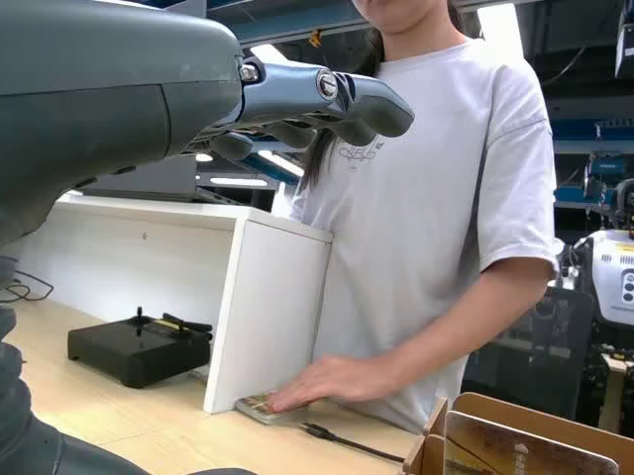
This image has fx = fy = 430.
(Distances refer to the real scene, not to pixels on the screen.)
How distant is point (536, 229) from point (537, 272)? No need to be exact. 5 centimeters
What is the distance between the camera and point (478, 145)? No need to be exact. 57 centimeters
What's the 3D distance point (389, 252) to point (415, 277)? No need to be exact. 5 centimeters
